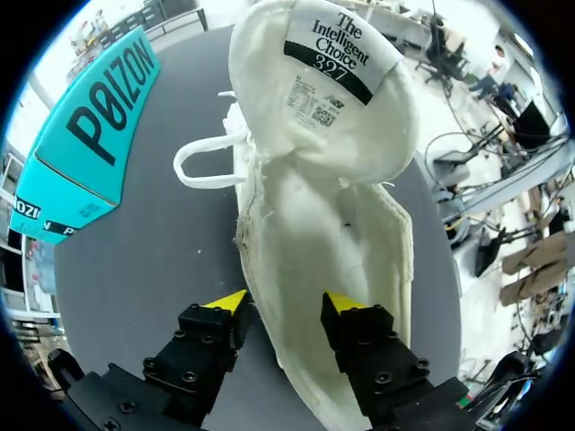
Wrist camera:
Between the spot at 212,267 and the spot at 190,336, the nearer to the camera turns out to be the spot at 190,336.
Between the spot at 210,283 and the spot at 207,92, the nearer to the camera turns out to be the spot at 210,283.
From where the picture was taken, the spot at 156,322 is about 14.6 cm away.
The distance between the lens and the spot at 158,341 is 13.9 cm.
Going straight from the spot at 327,250 to the spot at 210,283 covers 11.1 cm.
The spot at 327,250 sits 15.2 cm from the camera.
